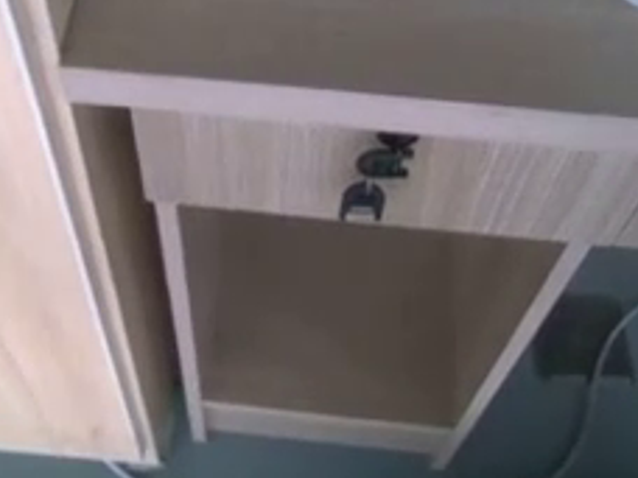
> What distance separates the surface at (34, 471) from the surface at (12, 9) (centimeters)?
Around 73.4 cm.
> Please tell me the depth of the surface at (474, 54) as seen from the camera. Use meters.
It's roughly 0.450 m from the lens.
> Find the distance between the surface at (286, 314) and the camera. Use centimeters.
Roughly 99.1 cm from the viewpoint.
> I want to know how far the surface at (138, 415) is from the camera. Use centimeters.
It's about 84.5 cm away.
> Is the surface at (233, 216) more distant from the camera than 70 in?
no
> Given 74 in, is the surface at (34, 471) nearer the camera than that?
yes
